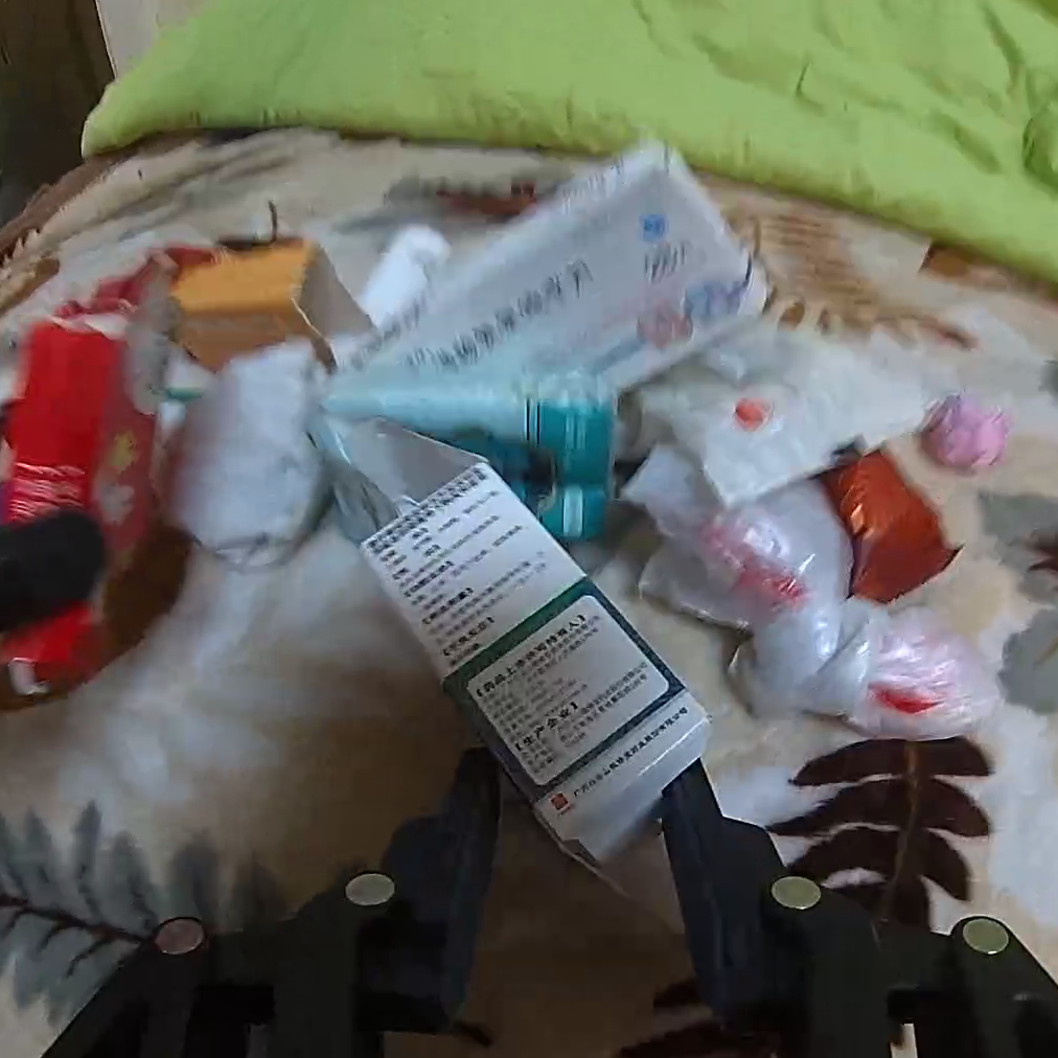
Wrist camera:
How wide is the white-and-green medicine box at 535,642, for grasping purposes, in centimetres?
3.3 centimetres
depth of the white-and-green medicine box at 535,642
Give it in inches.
4.7 inches
